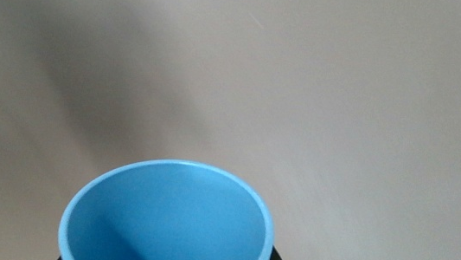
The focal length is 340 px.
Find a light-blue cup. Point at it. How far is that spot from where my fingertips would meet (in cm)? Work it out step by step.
Where the fingertips would meet: pixel (172, 250), depth ≈ 16.4 cm
Light-blue cup: pixel (166, 240), depth ≈ 16.4 cm
Forward = object depth - fingertip depth = 16.4 - 16.4 = 0.0 cm
Right of the fingertips ≈ -0.3 cm
Down from the fingertips ≈ -0.5 cm
Total distance = sqrt(forward^2 + right^2 + down^2) = sqrt(0.0^2 + (-0.3)^2 + (-0.5)^2) = 0.6 cm
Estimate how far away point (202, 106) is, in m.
0.354
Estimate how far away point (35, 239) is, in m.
0.373
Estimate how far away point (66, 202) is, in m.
0.367
